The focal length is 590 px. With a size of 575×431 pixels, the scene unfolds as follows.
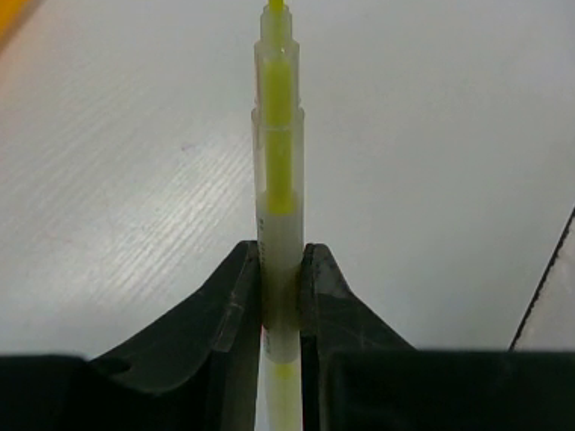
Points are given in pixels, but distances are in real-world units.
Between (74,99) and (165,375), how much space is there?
31.9 centimetres

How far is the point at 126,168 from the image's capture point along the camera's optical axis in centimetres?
35.4

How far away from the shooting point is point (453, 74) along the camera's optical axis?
19.07 inches

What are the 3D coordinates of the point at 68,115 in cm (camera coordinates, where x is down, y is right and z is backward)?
(-5.9, -12.9, -35.1)

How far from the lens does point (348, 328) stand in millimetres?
91

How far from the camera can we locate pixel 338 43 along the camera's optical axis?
448mm

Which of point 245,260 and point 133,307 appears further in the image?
point 133,307

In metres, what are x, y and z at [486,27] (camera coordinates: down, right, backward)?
(-0.169, 0.179, -0.520)

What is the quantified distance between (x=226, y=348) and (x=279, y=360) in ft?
0.195

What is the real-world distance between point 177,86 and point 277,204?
28.3 centimetres

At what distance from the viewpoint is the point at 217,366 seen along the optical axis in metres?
0.075

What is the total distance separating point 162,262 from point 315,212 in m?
0.107

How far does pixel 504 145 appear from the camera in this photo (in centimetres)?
48.2

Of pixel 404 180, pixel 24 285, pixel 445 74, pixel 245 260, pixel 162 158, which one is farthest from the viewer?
pixel 445 74

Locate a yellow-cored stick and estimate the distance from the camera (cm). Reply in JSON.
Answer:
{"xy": [277, 109], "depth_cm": 11.4}

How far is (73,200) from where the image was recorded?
0.336 m

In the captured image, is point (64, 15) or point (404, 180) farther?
point (404, 180)

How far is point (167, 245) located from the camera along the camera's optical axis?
0.348 meters

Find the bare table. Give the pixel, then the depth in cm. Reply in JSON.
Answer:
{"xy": [451, 79], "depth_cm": 48.2}
